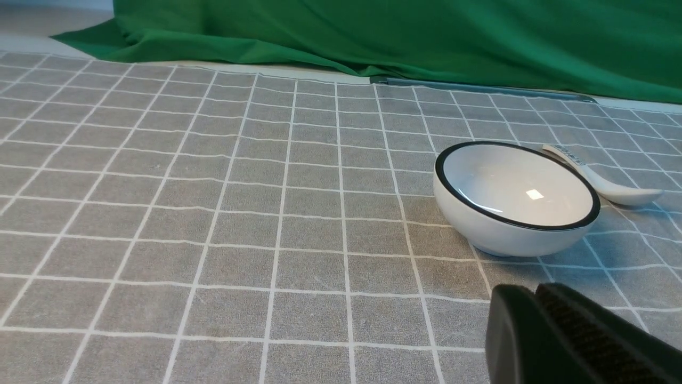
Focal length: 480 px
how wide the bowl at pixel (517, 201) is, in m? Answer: 0.112 m
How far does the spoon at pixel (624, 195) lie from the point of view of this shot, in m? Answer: 0.425 m
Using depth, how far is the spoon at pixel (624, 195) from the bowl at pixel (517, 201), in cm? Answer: 11.9 cm
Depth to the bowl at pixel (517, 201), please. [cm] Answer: 37.8 cm
